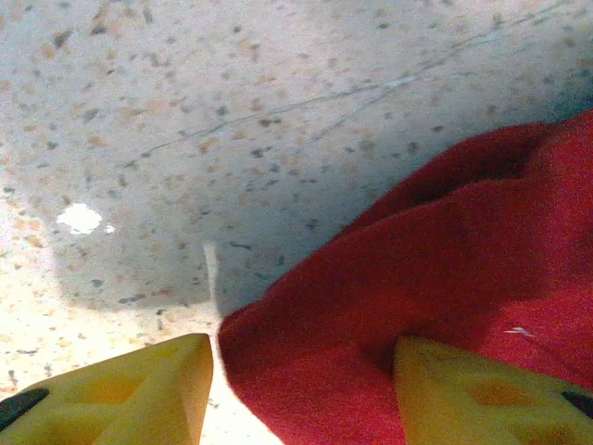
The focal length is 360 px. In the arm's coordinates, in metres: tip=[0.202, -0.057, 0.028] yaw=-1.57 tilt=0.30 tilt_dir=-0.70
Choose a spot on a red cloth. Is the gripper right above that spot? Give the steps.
Red cloth: at (474, 250)
Spot straight below the gripper: (301, 354)
Error right in the image ≈ 0.036 m
Error up in the image ≈ 0.031 m
Image right, in the arm's axes = (cos(yaw), sin(yaw)) = (cos(-1.57), sin(-1.57)) = (0.001, -1.000)
Image up, in the arm's axes = (-sin(yaw), cos(yaw)) = (1.000, 0.001)
Move = error right · image right + error up · image up = 0.036 · (0.001, -1.000) + 0.031 · (1.000, 0.001) = (0.031, -0.036) m
Target = tip + move = (0.202, -0.057) + (0.031, -0.036) = (0.233, -0.093) m
Distance to move = √(0.031² + (-0.036)²) = 0.048 m
Lined up (within 0.02 m)? 0.048 ≥ 0.02, so no
